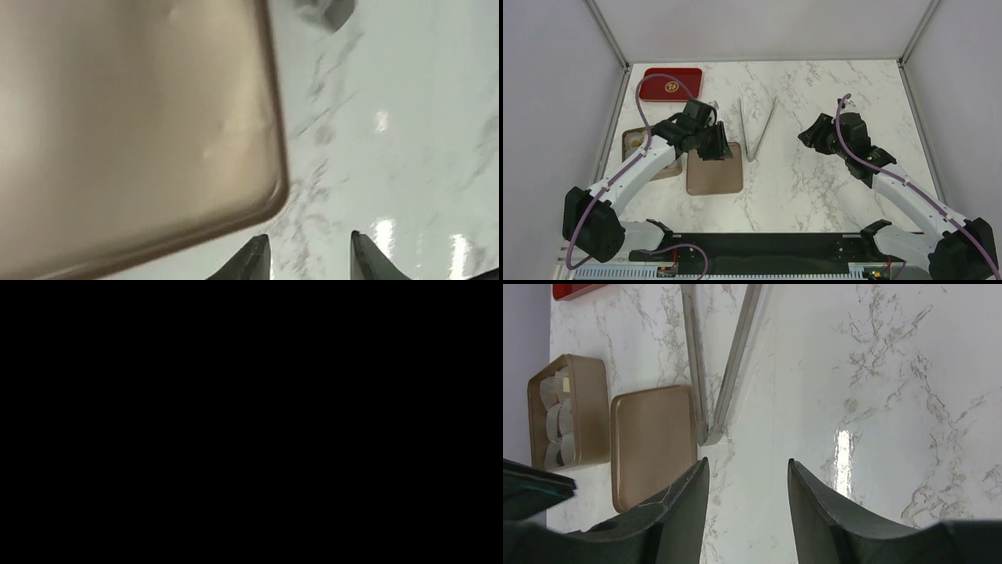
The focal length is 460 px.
Q1. Along the tool's pointing axis, how far past the tip is the lid at (x=94, y=82)?
A. 52 millimeters B. 27 millimeters C. 14 millimeters D. 98 millimeters
A1. D.

Q2. teleop check: sideways distance from claw to the lid at (x=94, y=82)?
A. 102 millimeters to the left B. 102 millimeters to the right
A2. A.

